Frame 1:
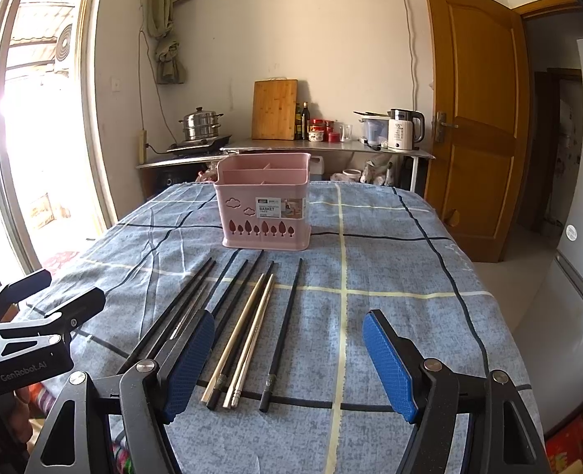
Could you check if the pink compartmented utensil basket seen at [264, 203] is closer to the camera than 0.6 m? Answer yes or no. yes
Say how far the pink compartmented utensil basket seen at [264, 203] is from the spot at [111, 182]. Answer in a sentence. As the crow flies, the pink compartmented utensil basket seen at [264, 203] to the spot at [111, 182] is 1.423 m.
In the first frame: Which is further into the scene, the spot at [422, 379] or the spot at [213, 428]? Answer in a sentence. Looking at the spot at [422, 379] and the spot at [213, 428], the one further back is the spot at [213, 428].
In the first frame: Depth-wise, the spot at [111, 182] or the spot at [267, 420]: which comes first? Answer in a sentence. In the comparison between the spot at [111, 182] and the spot at [267, 420], the closer to the camera is the spot at [267, 420].
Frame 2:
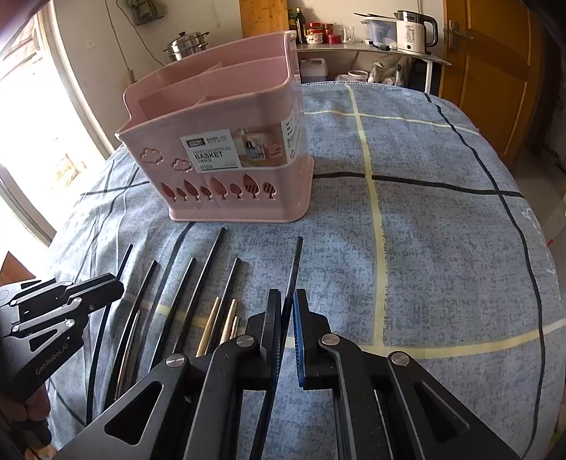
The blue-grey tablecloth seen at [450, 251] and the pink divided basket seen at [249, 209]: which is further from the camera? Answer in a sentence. From the camera's viewpoint, the farther of the blue-grey tablecloth seen at [450, 251] and the pink divided basket seen at [249, 209] is the pink divided basket.
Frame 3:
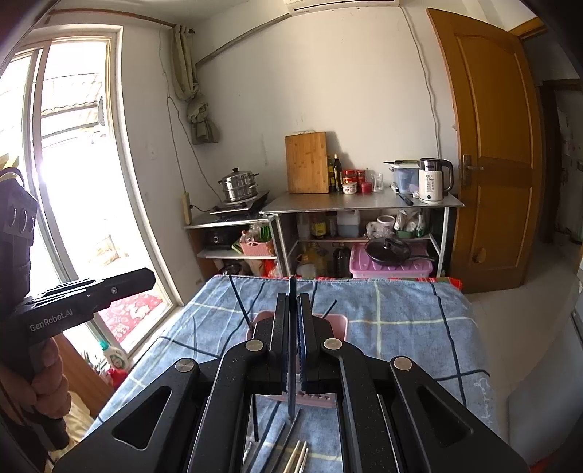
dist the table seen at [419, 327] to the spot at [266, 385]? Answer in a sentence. The distance separating the table seen at [419, 327] and the spot at [266, 385] is roughly 0.469 m.
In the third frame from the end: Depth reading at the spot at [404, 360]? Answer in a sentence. The camera's distance to the spot at [404, 360] comes out to 0.076 m.
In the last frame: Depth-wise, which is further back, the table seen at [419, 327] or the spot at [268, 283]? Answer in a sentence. Of the table seen at [419, 327] and the spot at [268, 283], the more remote from the camera is the spot at [268, 283].
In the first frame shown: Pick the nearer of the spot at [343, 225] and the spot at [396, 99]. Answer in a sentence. Between the spot at [343, 225] and the spot at [396, 99], the one that comes first in depth is the spot at [343, 225].
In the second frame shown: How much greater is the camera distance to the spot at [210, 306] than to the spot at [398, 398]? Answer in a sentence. The distance from the camera to the spot at [210, 306] exceeds that to the spot at [398, 398] by 0.103 m.
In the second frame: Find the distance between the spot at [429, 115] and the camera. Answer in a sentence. The spot at [429, 115] has a depth from the camera of 0.275 m.
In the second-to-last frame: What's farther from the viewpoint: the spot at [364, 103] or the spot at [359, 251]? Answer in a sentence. Between the spot at [364, 103] and the spot at [359, 251], the object deeper in the scene is the spot at [364, 103].
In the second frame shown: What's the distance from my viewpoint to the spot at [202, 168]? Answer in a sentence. The spot at [202, 168] sits 0.158 m from the camera.
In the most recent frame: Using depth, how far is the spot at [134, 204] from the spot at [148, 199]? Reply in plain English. Straight-line distance, the spot at [134, 204] to the spot at [148, 199]: 0.108 m.
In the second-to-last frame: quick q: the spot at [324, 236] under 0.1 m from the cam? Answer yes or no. no
